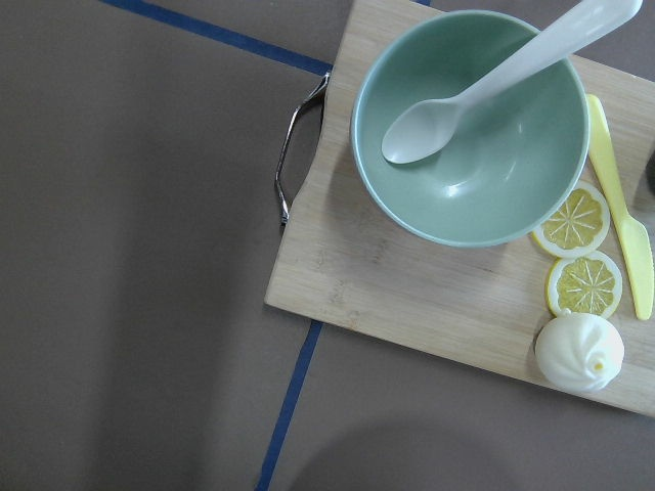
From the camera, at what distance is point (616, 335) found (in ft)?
1.097

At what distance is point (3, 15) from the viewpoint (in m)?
0.338

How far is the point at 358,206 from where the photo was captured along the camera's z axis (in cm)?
34.5

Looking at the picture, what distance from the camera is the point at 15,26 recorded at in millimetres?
338

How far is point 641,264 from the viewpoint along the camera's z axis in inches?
14.05

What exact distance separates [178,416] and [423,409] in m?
0.189

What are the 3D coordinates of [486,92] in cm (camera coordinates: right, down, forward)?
(9.5, -9.1, 28.3)

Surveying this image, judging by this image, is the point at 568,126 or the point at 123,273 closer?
the point at 568,126

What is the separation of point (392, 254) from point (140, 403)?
0.730ft

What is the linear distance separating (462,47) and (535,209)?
109mm

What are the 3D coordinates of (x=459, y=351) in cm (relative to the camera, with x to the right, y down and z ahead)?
(9.9, 8.2, 35.9)

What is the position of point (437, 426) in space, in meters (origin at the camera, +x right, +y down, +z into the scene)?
(0.085, 0.143, 0.370)

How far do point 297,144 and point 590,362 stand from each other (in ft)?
0.842

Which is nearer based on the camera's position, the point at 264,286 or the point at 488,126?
the point at 488,126

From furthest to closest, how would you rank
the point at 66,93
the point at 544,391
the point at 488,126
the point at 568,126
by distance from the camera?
the point at 544,391 → the point at 66,93 → the point at 488,126 → the point at 568,126

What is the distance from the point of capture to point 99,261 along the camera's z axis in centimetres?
35.2

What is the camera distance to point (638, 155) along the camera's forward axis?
0.352 meters

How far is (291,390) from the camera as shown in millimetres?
364

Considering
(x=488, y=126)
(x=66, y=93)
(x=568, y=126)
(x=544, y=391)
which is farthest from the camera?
(x=544, y=391)

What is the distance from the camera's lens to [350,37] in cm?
33.5

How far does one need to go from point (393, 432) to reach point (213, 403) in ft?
0.464

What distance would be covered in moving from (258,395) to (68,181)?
8.40 inches
